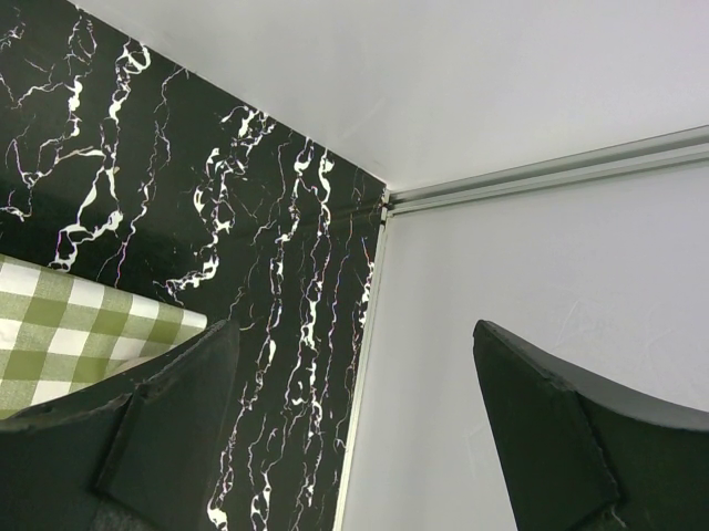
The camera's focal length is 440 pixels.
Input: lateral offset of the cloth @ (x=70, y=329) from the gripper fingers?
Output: Something like 249 mm to the left.
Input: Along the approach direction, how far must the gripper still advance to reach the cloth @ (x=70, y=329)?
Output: Still 122 mm.
